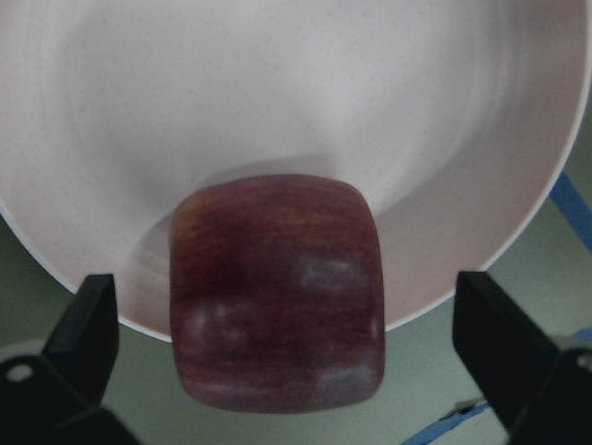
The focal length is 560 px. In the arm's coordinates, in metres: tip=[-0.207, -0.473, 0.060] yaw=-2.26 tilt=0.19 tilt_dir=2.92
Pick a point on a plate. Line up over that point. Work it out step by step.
Plate: at (269, 48)
Spot straight below the gripper: (283, 290)
Offset right in the image ~ 0.003 m
Offset up in the image ~ 0.057 m
Image right, in the arm's axes = (cos(yaw), sin(yaw)) = (cos(-2.26), sin(-2.26)) = (-0.636, -0.772)
Image up, in the arm's axes = (-sin(yaw), cos(yaw)) = (0.772, -0.636)
Move = offset right * image right + offset up * image up = 0.003 * (-0.636, -0.772) + 0.057 * (0.772, -0.636) = (0.042, -0.039) m
Goal = tip + move = (-0.207, -0.473) + (0.042, -0.039) = (-0.165, -0.512) m
Length of the move = sqrt(0.042**2 + (-0.039)**2) = 0.057 m
Already lined up (within 0.02 m)? 0.057 >= 0.02, so no
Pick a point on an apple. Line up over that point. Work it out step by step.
Apple: at (275, 307)
Spot straight below the gripper: (283, 290)
Offset right in the image ~ -0.003 m
Offset up in the image ~ 0.001 m
Image right, in the arm's axes = (cos(yaw), sin(yaw)) = (cos(-2.26), sin(-2.26)) = (-0.636, -0.772)
Image up, in the arm's axes = (-sin(yaw), cos(yaw)) = (0.772, -0.636)
Move = offset right * image right + offset up * image up = -0.003 * (-0.636, -0.772) + 0.001 * (0.772, -0.636) = (0.003, 0.002) m
Goal = tip + move = (-0.207, -0.473) + (0.003, 0.002) = (-0.204, -0.471) m
Length of the move = sqrt(0.003**2 + 0.002**2) = 0.004 m
Already lined up (within 0.02 m)? 0.004 < 0.02, so yes
